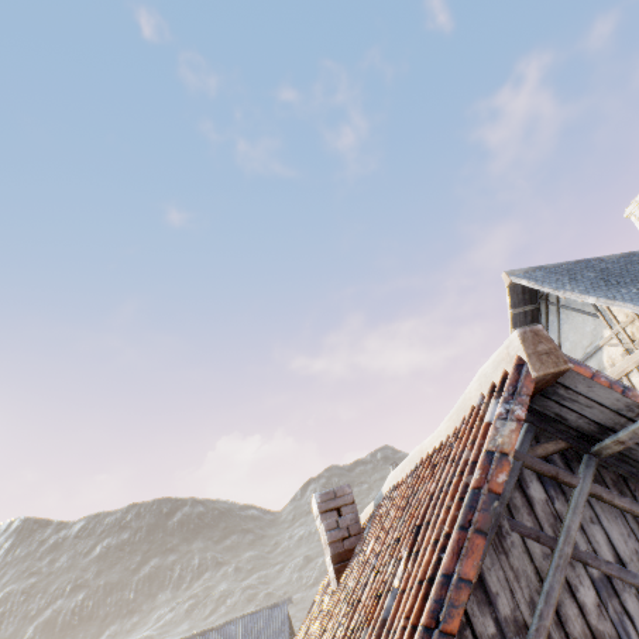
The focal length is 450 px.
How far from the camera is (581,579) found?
100 inches

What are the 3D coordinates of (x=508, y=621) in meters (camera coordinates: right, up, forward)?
(1.06, -1.69, 2.41)

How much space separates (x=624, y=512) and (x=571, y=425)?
2.09ft

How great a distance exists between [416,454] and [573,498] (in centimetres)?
185

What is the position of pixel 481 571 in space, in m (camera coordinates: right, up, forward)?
(0.96, -1.48, 2.54)

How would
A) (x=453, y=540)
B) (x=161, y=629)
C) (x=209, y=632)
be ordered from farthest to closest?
(x=161, y=629)
(x=209, y=632)
(x=453, y=540)

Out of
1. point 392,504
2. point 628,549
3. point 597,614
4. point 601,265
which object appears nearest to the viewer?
point 597,614

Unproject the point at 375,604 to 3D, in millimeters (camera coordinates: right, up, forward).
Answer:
(395, -1919, 2988)

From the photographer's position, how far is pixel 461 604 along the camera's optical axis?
6.16 ft

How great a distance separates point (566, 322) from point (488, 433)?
28.0 feet

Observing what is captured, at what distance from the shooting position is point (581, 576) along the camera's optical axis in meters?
2.56

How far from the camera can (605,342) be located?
8.54m

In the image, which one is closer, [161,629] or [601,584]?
[601,584]

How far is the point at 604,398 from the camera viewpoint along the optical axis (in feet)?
8.57

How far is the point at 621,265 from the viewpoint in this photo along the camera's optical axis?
9949 millimetres

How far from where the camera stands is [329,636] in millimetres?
4251

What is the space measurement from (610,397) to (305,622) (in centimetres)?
708

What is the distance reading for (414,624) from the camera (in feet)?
6.62

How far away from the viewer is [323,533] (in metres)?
6.24

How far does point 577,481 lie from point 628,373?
667 centimetres

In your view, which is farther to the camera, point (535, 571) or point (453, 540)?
point (535, 571)

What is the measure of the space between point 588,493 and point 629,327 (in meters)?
6.70

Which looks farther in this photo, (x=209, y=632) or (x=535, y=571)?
(x=209, y=632)
